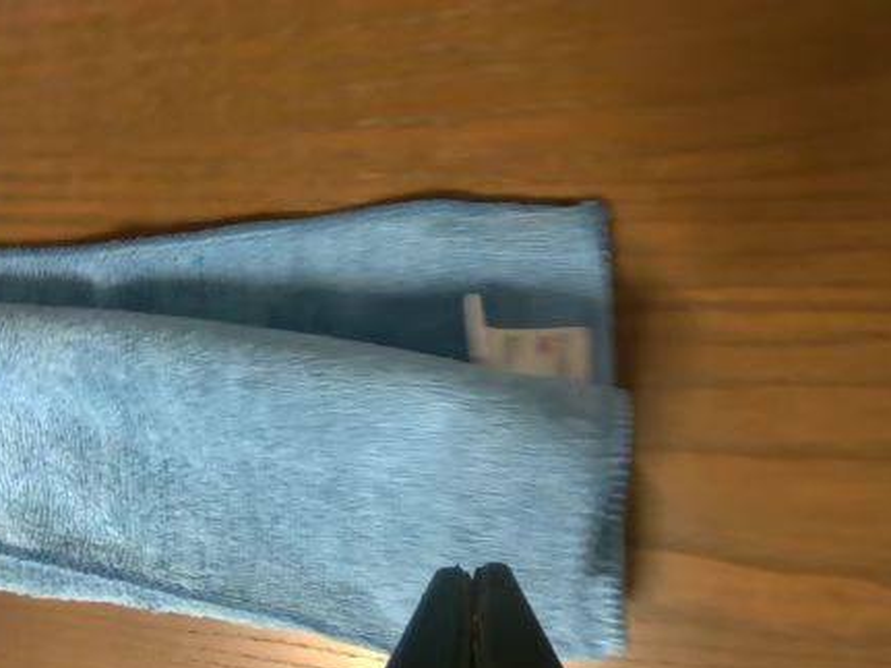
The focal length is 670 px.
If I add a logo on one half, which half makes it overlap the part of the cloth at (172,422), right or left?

left

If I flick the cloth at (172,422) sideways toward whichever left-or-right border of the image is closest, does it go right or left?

left

